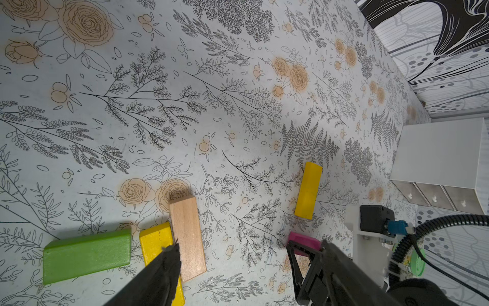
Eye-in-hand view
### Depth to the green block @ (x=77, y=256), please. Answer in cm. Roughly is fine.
16cm

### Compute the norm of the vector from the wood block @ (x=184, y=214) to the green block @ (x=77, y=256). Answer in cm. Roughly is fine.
10cm

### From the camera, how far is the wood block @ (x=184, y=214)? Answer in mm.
200mm

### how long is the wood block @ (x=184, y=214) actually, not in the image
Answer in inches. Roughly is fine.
4in

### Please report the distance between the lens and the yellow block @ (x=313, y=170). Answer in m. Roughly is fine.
0.30m

